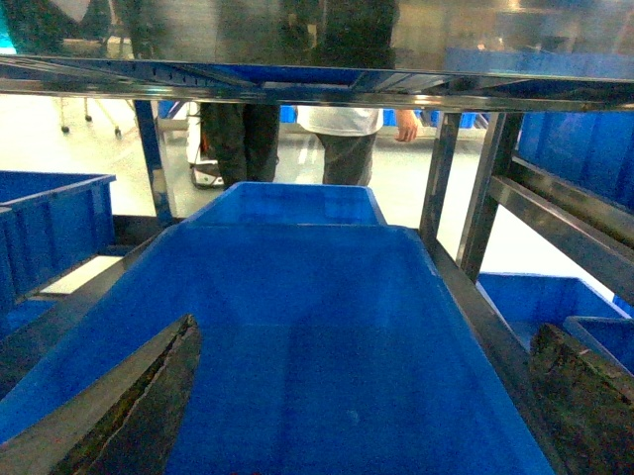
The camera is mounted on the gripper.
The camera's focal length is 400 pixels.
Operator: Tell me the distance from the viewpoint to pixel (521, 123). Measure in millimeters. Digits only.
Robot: 824
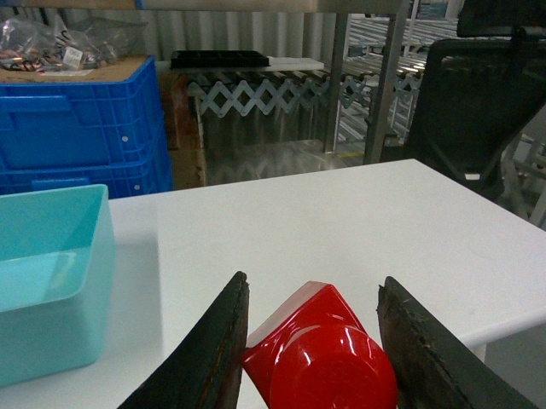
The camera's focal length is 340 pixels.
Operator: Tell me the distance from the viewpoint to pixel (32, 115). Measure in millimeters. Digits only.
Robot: 611
